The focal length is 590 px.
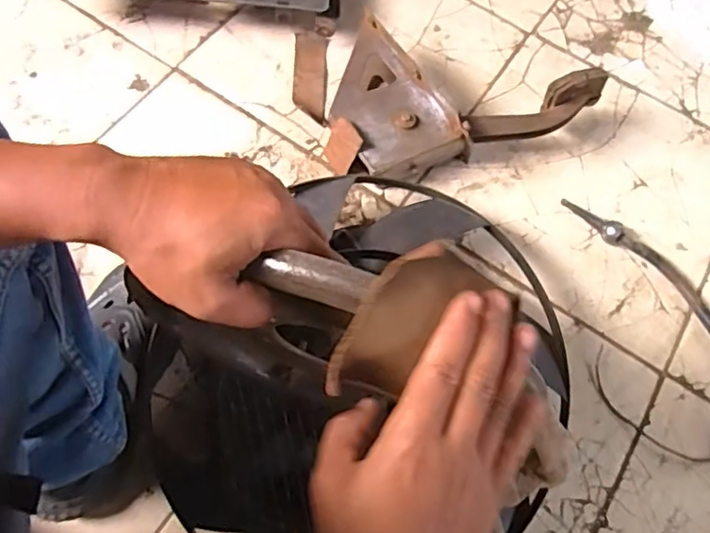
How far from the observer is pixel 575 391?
2.379ft

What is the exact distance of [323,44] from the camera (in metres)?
0.890

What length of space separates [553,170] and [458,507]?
2.103 ft

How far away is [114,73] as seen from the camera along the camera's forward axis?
864mm

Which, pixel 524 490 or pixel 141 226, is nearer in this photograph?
pixel 141 226

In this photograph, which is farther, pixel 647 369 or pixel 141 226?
pixel 647 369

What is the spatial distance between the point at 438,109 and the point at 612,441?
465mm

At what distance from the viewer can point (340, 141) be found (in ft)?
2.598

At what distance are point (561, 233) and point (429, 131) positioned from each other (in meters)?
0.230

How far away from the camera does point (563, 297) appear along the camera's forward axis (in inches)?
30.33

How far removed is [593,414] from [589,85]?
424mm

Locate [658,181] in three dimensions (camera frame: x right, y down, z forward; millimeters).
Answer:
(444, -124, 825)

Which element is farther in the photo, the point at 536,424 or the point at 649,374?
the point at 649,374

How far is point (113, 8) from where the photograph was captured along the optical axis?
2.892ft

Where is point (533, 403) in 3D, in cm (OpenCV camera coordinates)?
(10.3, 7.7, 34.0)

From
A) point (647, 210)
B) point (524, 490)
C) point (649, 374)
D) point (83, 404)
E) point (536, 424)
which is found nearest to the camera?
point (536, 424)

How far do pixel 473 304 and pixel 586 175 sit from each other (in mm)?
605

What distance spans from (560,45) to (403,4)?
26.2 cm

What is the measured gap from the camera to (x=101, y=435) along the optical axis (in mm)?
587

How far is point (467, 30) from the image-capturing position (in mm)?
911

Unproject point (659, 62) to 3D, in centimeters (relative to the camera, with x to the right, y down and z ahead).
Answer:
(48.7, -32.5, 88.7)

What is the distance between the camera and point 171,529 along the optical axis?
670mm

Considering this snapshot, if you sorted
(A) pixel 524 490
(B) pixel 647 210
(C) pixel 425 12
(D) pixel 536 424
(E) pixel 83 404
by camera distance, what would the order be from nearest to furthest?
(D) pixel 536 424, (E) pixel 83 404, (A) pixel 524 490, (B) pixel 647 210, (C) pixel 425 12
